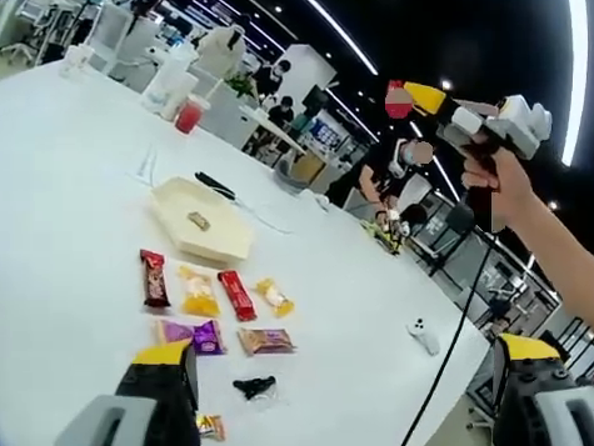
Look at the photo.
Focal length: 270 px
Q1. Is point (289, 236) less than 300 mm away from where the picture was taken? (yes/no)
A1. no

Q2. Point (273, 198) or point (233, 8), farther from camera? Tell me briefly.
A2. Point (233, 8) is further away.

Q3. Please give distance of point (358, 406) from point (203, 196). Measure in millimetres. Tell me briefly.
A3. It's about 483 mm.

Q4. dist point (233, 8) to point (273, 198) (millimetres)? Tell me briefly.
A4. 6797 mm or so.

Q5. For this image, determine the depth of point (483, 64). Measure in millimetres. Tell me briefly.
A5. It's about 2114 mm away.

Q6. Tell me if point (203, 196) is farther away than point (144, 362). (yes/no)
A6. yes

Q7. Judging from the image, how far is point (289, 236) from point (483, 64) (millimetres)? Tell me briefly.
A7. That's roughly 3204 mm.

